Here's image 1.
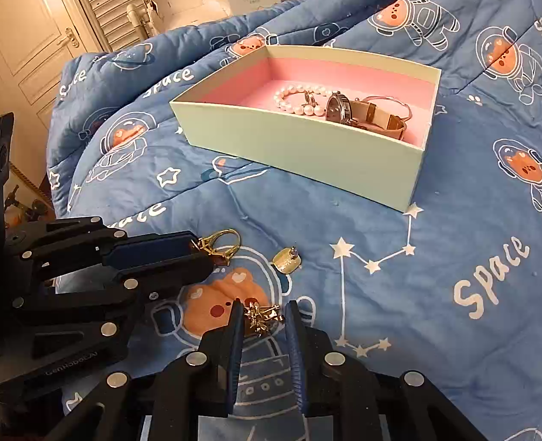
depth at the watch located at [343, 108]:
168 millimetres
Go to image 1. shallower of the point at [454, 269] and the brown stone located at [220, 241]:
The point at [454, 269]
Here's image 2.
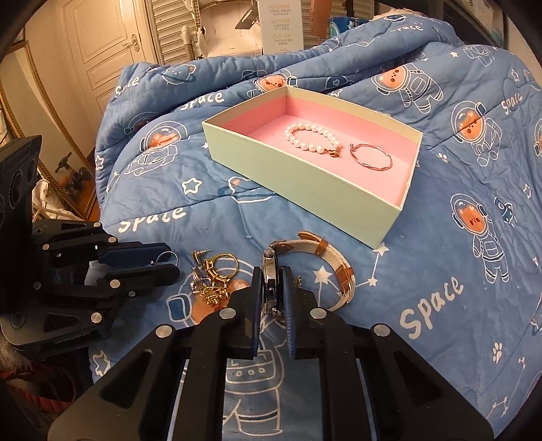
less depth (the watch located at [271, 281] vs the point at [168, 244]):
The watch located at [271, 281]
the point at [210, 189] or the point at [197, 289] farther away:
The point at [210, 189]
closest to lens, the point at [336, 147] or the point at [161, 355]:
The point at [161, 355]
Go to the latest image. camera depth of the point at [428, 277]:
126 millimetres
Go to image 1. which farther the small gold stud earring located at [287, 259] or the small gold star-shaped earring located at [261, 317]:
The small gold stud earring
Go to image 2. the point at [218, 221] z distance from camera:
175 millimetres
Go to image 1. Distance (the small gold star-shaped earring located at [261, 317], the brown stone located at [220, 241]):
56 millimetres
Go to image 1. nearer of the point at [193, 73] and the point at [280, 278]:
The point at [280, 278]
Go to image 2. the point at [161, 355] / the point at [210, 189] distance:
165 millimetres
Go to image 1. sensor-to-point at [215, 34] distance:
294 millimetres
